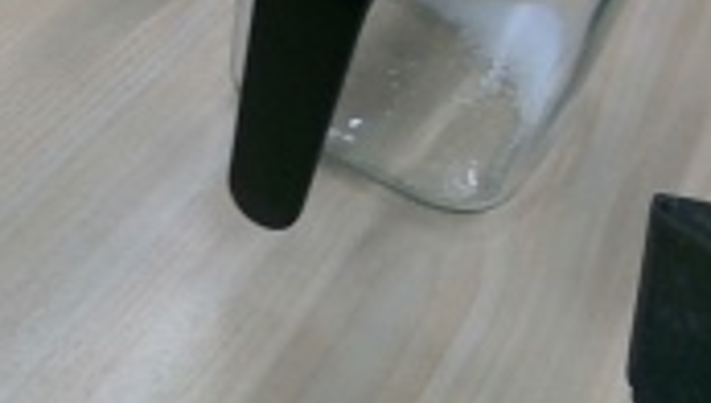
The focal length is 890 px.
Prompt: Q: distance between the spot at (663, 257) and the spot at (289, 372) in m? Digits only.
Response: 0.09

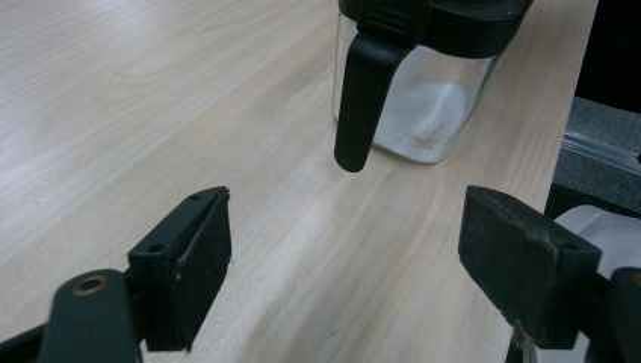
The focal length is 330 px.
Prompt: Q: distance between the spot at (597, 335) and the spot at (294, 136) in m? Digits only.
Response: 0.16

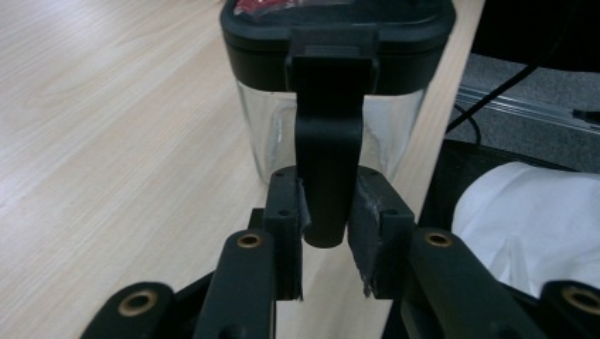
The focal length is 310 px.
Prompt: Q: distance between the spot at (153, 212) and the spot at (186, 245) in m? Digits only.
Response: 0.03

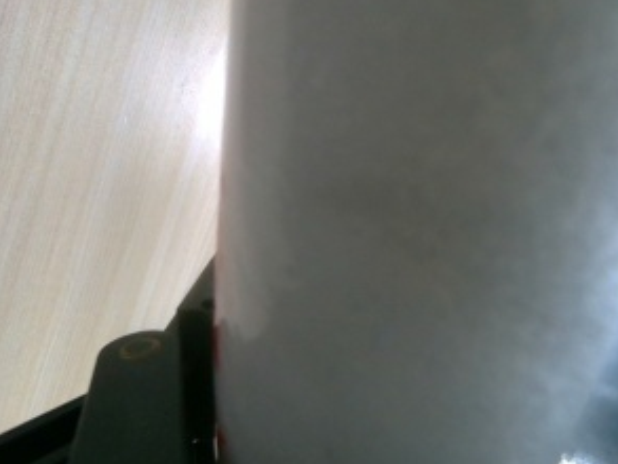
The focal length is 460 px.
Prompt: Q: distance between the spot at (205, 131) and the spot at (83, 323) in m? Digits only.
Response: 0.12

